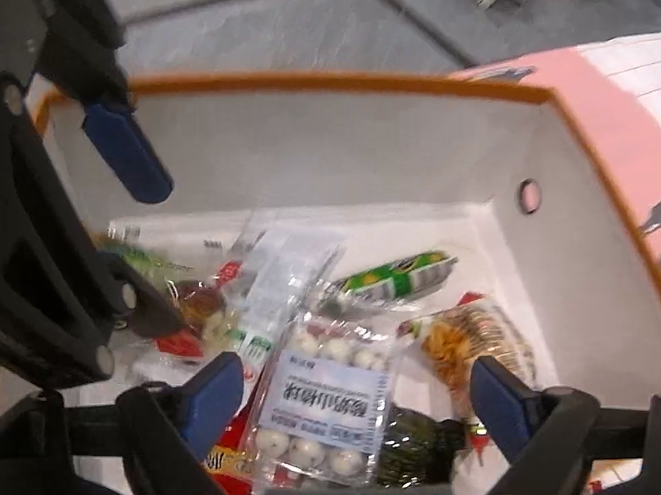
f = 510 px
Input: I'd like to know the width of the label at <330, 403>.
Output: About 5.1 cm, judging by the image.
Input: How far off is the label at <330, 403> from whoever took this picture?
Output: It's 21.9 cm away.
